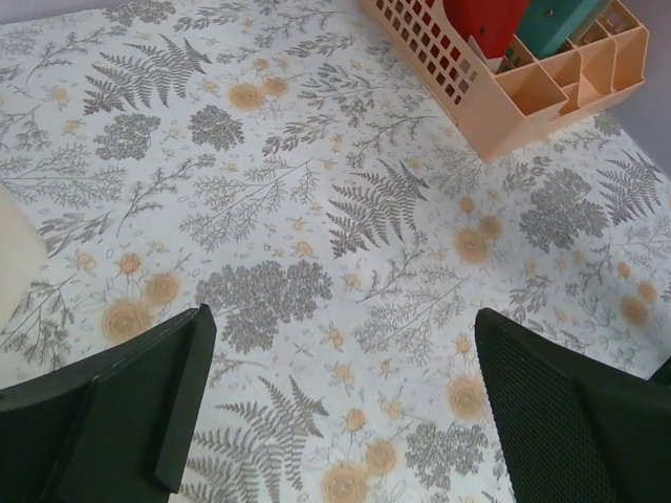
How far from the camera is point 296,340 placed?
425 millimetres

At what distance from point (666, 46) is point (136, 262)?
0.772m

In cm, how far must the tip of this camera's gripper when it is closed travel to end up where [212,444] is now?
28.3

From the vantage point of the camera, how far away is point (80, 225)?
1.392 feet

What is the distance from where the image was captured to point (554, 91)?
542 mm

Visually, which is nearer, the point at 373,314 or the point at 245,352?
the point at 245,352

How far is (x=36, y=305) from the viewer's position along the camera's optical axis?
386 millimetres

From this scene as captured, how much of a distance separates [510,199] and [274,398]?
1.227 ft

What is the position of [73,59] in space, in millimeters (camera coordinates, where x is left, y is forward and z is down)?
(286, 499, -211)

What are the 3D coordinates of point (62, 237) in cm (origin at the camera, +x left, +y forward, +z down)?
(24.9, 41.6, -1.3)

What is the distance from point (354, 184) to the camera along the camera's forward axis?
0.516 m

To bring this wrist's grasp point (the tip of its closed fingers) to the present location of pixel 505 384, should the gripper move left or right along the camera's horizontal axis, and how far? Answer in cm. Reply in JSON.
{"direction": "right", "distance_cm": 4.3}

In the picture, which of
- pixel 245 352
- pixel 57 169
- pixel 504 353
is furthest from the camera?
pixel 57 169

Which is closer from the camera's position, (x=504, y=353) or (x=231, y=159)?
(x=504, y=353)

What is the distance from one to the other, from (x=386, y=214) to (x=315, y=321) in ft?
0.498

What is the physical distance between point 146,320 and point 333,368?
0.174 metres

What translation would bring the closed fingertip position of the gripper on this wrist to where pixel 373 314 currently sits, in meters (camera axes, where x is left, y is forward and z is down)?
(-0.037, 0.304, 0.044)

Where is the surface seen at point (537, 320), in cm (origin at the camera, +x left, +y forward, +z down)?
(-22.6, 49.6, 7.7)

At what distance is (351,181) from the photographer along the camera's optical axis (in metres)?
0.517

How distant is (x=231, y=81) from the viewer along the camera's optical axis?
0.538 meters

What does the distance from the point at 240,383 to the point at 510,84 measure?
46.5 centimetres

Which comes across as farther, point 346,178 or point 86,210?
point 346,178

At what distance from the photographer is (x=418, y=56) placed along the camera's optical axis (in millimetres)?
600

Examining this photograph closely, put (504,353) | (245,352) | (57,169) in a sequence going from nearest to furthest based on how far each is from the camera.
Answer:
(504,353) → (245,352) → (57,169)

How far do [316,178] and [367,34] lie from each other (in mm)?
261

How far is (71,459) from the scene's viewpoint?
0.075 meters

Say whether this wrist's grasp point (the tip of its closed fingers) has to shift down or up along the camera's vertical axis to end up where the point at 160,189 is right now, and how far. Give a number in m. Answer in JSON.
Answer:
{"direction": "up", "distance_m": 0.083}
